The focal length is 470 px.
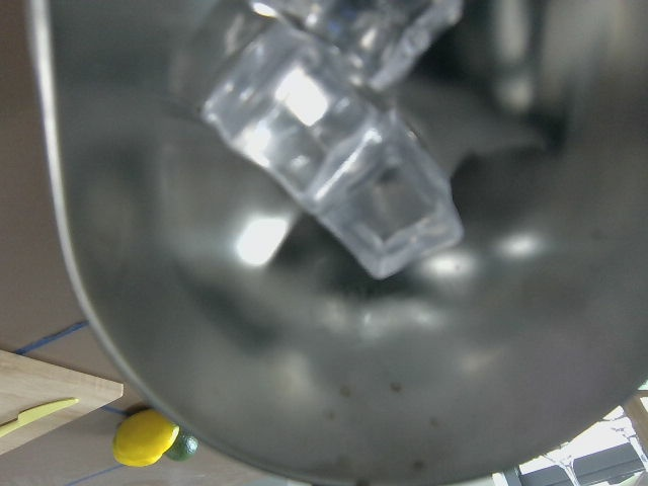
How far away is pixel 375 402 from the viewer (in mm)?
97

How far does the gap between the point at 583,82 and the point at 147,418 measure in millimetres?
677

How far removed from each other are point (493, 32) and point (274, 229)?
0.245 ft

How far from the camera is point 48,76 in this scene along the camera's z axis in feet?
0.224

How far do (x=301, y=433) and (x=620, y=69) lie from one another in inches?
4.27

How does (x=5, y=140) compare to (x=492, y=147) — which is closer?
(x=492, y=147)

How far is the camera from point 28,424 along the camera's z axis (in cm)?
58.3

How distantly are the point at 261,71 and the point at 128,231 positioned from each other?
5.3cm

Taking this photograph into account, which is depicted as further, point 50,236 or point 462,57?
point 50,236

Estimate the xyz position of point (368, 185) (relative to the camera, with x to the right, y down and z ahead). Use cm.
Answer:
(1.1, -1.4, 12.0)

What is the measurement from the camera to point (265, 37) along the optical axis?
0.374 ft

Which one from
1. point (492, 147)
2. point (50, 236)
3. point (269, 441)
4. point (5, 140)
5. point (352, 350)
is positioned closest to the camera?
point (269, 441)

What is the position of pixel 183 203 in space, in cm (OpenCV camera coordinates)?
(-3.0, -0.8, 10.1)

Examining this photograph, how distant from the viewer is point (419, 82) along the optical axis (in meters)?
0.126

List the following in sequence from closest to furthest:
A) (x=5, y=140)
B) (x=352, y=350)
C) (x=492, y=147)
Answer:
(x=352, y=350), (x=492, y=147), (x=5, y=140)

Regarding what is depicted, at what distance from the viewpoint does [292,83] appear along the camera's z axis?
116 mm

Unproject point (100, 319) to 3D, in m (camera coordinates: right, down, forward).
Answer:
(-0.037, 0.013, 0.076)

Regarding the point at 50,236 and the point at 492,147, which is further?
the point at 50,236

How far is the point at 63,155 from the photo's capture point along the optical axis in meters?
0.072

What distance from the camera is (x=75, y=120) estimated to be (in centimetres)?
7.4

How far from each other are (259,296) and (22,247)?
13.37 inches

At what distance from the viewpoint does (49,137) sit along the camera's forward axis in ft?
0.230
